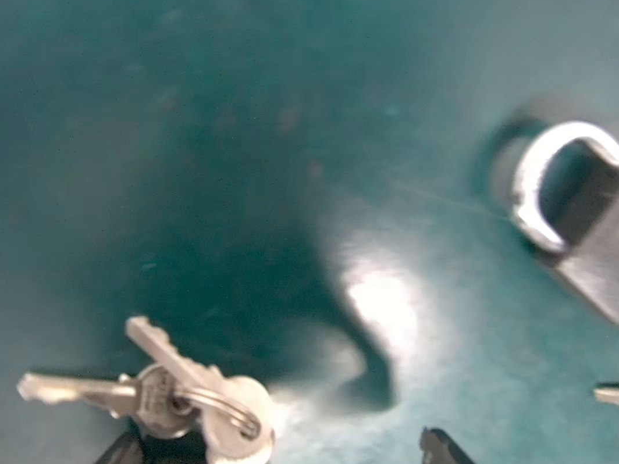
Q: Camera distance of the surface at [344, 149] (inches)? Tell me briefly.
A: It's 3.4 inches away.
Q: Between the surface at [0, 176] and the surface at [449, 254], which is at greater depth? Tell me briefly.
A: The surface at [449, 254] is the more distant one.
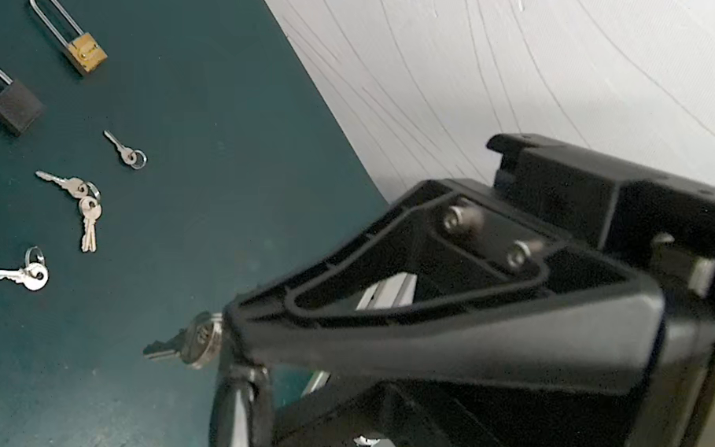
Q: Camera distance of the surface at [609, 64] (inches)? Tell me briefly.
A: It's 24.5 inches away.
Q: Between the surface at [594, 213] and the surface at [586, 334], which is at greater depth? Tell me briefly.
A: The surface at [594, 213] is the more distant one.
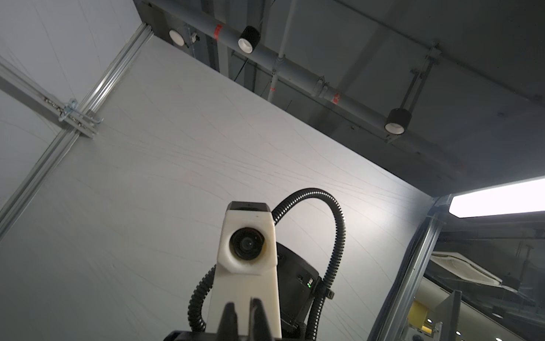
Q: Camera distance of the surface at [531, 27] (inches)? Tell me briefly.
A: It's 82.9 inches away.
Q: Between the surface at [296, 257] and the surface at [429, 255], which is at greater depth? Tell me briefly.
A: The surface at [429, 255] is the more distant one.
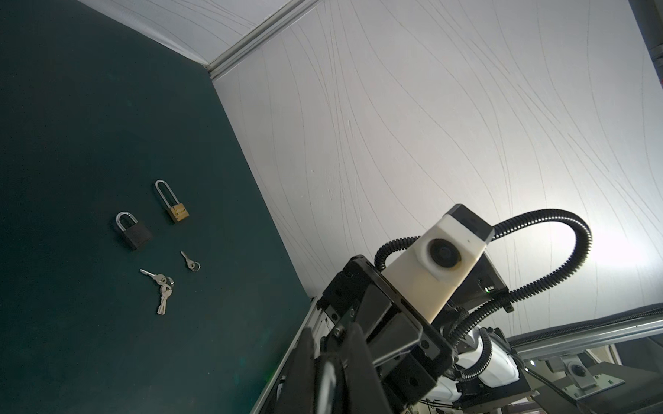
Q: Camera distance of the surface at [517, 68] (inches)? Tell me briefly.
A: It's 23.3 inches away.
Q: Between the surface at [540, 126] and the surface at [98, 221], which is at greater depth? Tell me briefly.
A: The surface at [540, 126] is the more distant one.
